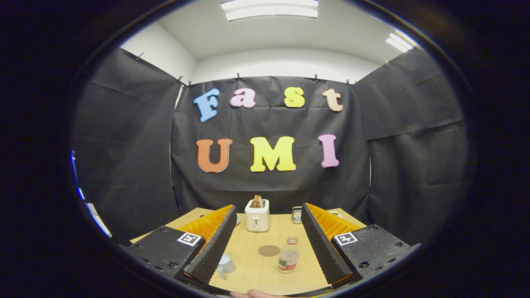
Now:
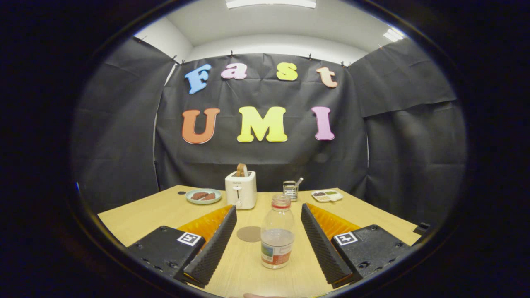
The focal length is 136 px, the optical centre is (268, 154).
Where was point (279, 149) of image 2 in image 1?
[288, 176]
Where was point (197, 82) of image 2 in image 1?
[207, 109]
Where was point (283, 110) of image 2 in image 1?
[292, 139]
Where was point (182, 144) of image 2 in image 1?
[199, 172]
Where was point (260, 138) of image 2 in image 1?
[271, 168]
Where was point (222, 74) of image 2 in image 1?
[232, 102]
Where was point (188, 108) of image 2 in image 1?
[201, 137]
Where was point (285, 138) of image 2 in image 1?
[293, 167]
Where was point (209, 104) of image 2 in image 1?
[222, 134]
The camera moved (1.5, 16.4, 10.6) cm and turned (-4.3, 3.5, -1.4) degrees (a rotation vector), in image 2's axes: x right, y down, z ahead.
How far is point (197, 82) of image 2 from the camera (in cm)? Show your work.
Same point in image 1: (207, 109)
Lens distortion: too large to triangulate
Depth by eye ≈ 93.7 cm
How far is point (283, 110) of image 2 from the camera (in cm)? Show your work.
Same point in image 1: (292, 139)
Lens distortion: too large to triangulate
Depth by eye ≈ 94.7 cm
